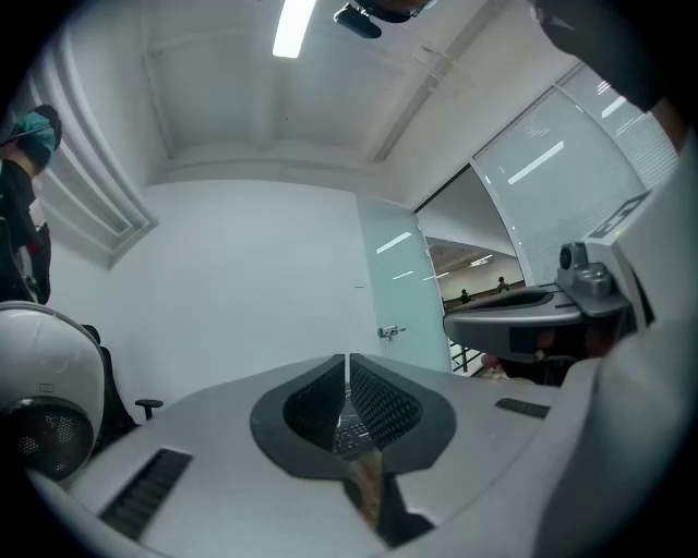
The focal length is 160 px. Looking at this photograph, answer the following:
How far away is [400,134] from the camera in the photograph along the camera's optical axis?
2.037m

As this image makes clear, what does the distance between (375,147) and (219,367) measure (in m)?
3.154

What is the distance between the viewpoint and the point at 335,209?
161.0cm

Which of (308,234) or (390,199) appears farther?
(390,199)

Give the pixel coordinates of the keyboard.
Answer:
[350,436]

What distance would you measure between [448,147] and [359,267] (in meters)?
1.716

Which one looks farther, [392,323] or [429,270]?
[429,270]

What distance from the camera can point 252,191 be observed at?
135.5 centimetres

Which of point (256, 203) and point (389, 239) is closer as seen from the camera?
point (256, 203)

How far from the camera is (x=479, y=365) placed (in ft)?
6.488

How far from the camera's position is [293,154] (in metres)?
1.827

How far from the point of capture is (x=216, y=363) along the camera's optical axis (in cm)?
88.4

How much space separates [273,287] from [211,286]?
0.478m

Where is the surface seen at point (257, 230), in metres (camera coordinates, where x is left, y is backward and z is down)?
(0.754, -1.271, -0.380)

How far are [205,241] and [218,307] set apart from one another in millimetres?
561

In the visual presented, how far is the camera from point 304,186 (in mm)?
1577

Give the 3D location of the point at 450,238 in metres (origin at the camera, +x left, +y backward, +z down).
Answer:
(-1.753, -2.486, -0.630)

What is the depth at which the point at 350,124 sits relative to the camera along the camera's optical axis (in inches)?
69.17
